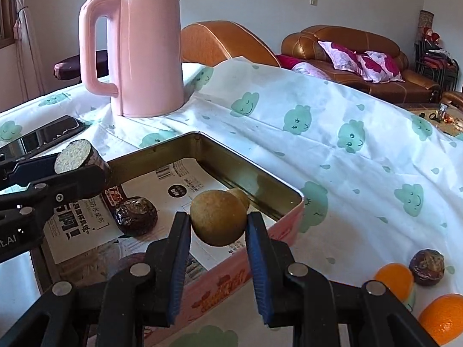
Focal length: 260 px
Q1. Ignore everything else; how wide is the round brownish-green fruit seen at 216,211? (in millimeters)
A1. ~25 mm.

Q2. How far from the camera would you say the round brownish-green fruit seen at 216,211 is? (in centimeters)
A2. ~11.0 cm.

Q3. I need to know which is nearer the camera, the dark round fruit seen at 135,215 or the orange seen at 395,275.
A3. The orange.

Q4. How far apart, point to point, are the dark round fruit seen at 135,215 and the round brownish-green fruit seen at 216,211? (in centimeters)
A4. ~12.1 cm.

